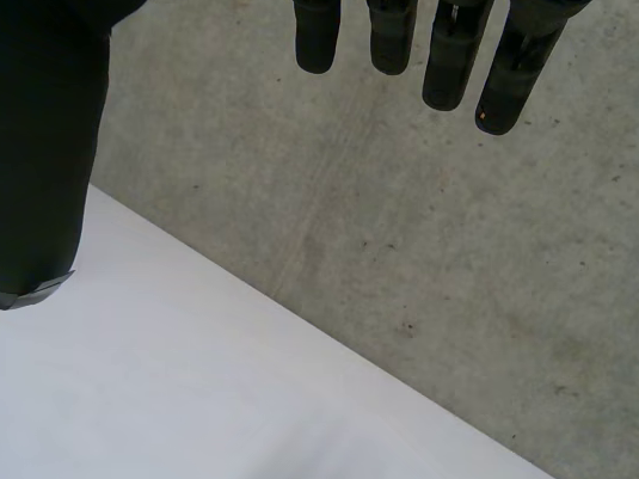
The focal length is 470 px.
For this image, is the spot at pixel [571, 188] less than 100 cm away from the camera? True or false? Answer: true
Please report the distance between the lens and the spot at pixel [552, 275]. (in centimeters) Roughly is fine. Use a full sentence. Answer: The spot at pixel [552, 275] lies at roughly 61 cm from the camera.
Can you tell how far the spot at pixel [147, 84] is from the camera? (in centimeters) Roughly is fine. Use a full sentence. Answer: The z-distance from the camera to the spot at pixel [147, 84] is 83 cm.
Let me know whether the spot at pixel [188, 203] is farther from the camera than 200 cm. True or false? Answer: false
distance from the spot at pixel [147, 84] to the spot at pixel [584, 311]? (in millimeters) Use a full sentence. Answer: As the crow flies, the spot at pixel [147, 84] to the spot at pixel [584, 311] is 774 mm.
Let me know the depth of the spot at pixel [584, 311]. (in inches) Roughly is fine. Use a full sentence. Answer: Relative to the camera, the spot at pixel [584, 311] sits at a depth of 24 in.
